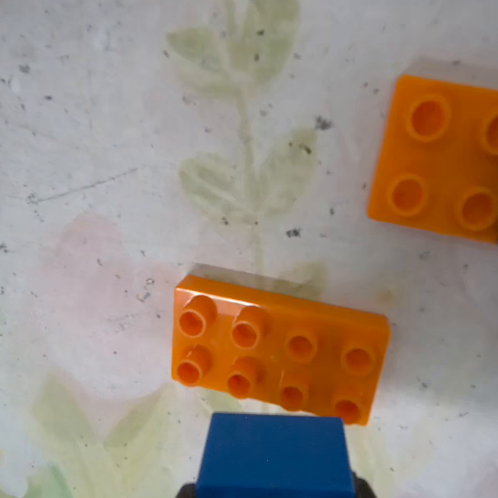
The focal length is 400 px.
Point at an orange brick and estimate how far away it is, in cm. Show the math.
Pixel: (291, 352)
Endpoints: (173, 329), (379, 372)
Apparent span = √((379 - 173)² + (372 - 329)²) = 210 px
Physical span ≈ 6.1 cm
Depth = focal length × physical span / apparent span = 400 × 6.1 / 210 = 11.6 cm
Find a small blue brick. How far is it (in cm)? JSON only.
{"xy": [275, 495], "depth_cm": 8.0}
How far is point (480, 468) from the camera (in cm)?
13.0
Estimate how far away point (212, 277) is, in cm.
12.6
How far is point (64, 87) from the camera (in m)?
0.115
